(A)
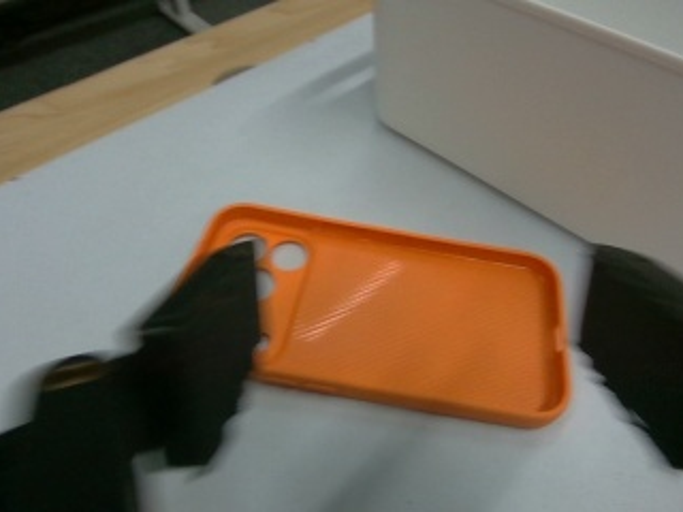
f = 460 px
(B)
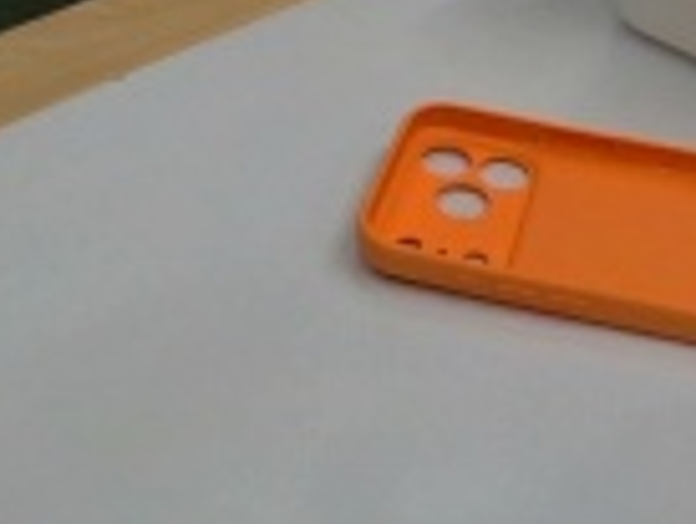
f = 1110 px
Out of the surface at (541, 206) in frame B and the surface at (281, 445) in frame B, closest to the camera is the surface at (281, 445) in frame B.
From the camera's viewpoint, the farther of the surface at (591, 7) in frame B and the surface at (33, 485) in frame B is the surface at (591, 7) in frame B.
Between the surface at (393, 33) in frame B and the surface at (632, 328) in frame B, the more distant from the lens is the surface at (393, 33) in frame B.
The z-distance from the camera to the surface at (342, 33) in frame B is 16.8 in.
